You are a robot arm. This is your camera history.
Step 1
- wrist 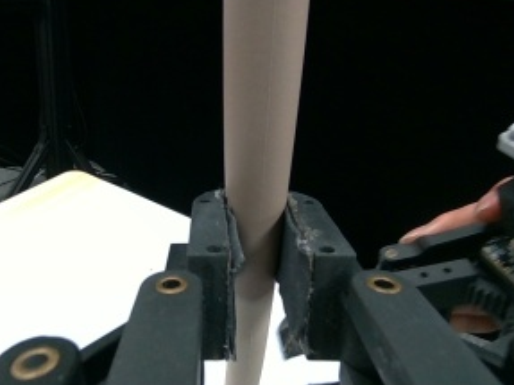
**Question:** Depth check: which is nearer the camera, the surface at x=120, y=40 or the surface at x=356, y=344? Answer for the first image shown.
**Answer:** the surface at x=356, y=344

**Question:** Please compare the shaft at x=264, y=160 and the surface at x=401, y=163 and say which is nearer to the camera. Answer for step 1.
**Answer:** the shaft at x=264, y=160

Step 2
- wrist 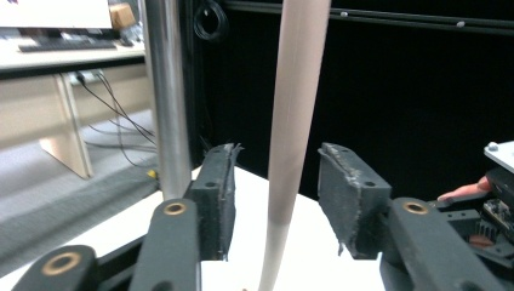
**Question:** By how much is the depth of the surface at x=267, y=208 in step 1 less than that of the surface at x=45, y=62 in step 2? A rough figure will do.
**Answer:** 754 millimeters

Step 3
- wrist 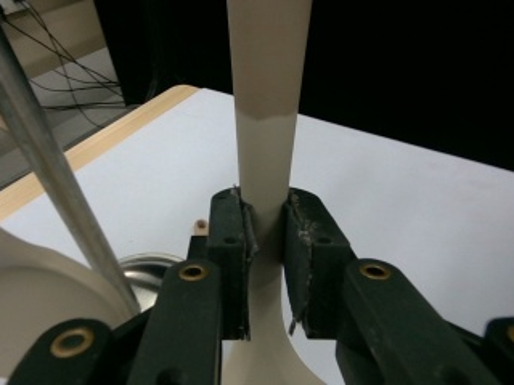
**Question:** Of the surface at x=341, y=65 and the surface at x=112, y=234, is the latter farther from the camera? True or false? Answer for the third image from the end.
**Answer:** false

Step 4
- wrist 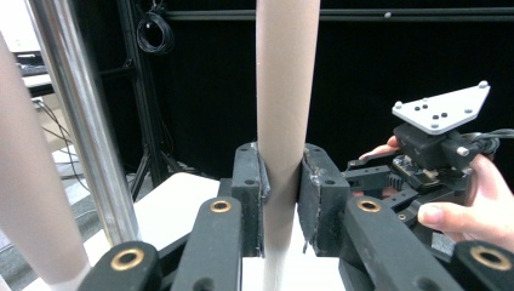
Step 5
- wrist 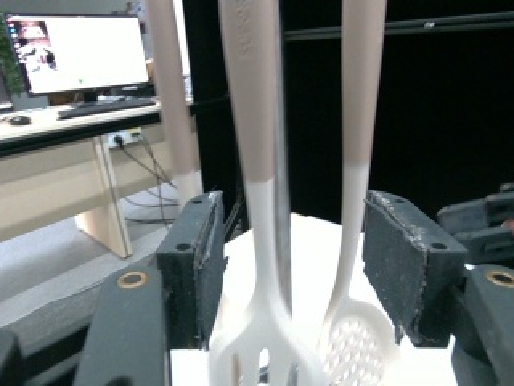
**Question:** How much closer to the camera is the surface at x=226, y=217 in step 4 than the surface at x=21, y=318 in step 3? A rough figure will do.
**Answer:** 100 millimeters

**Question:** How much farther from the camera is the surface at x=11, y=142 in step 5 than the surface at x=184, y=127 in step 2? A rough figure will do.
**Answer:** 756 millimeters

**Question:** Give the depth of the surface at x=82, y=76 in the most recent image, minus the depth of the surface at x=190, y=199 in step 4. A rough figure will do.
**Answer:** 1025 millimeters

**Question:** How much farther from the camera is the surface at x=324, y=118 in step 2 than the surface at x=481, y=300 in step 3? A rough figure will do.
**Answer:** 837 millimeters

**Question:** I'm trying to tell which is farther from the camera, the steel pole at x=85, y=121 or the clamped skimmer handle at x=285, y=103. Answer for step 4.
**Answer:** the steel pole

